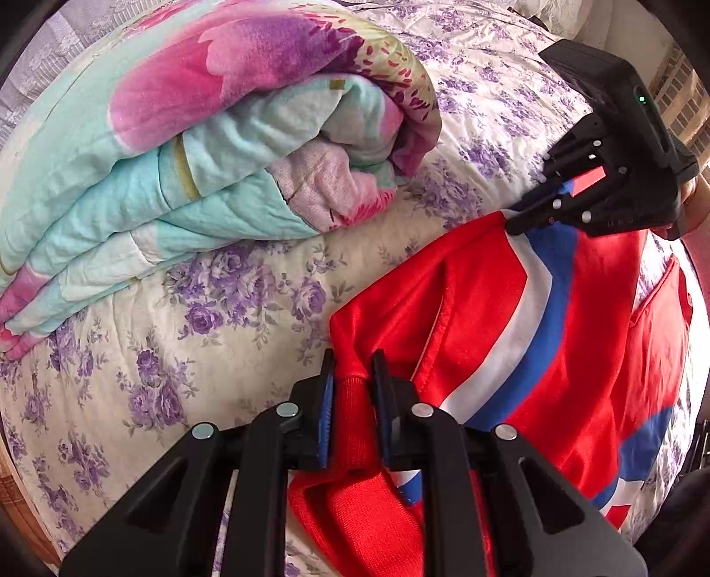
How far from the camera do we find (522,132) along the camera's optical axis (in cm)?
24.0

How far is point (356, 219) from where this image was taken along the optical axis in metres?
0.14

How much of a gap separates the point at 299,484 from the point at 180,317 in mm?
103

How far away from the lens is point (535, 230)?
176mm

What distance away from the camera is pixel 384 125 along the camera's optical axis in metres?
0.11

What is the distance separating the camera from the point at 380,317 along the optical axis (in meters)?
0.12

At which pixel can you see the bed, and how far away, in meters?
(169, 355), 0.117 meters

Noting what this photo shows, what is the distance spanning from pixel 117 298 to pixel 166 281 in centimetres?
3.9

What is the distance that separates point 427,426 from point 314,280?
0.309ft

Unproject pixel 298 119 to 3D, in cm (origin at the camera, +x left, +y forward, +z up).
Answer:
(2.3, 9.7, 7.3)

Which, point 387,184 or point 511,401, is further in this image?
point 387,184

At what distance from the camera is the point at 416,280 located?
0.13 meters

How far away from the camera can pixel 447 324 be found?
0.415 ft

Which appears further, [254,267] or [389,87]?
[254,267]

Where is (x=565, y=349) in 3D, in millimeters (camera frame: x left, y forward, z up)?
(-138, 134, -37)

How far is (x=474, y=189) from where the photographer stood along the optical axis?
184 mm

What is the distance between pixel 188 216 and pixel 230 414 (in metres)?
0.10

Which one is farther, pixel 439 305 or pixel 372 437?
pixel 439 305
